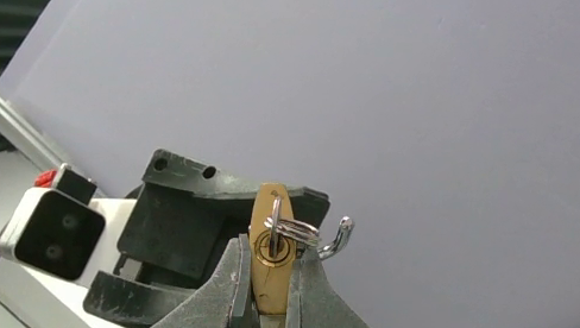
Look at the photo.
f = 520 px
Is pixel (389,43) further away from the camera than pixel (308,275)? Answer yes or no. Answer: yes
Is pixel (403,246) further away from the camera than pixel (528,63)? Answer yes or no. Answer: yes
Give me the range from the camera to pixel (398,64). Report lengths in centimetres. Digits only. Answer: 70.1
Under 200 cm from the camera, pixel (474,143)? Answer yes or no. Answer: yes
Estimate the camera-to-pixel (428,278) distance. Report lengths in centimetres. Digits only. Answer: 76.9
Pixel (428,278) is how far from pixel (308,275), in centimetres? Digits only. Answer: 70.7
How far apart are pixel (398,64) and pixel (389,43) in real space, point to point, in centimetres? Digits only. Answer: 3.1
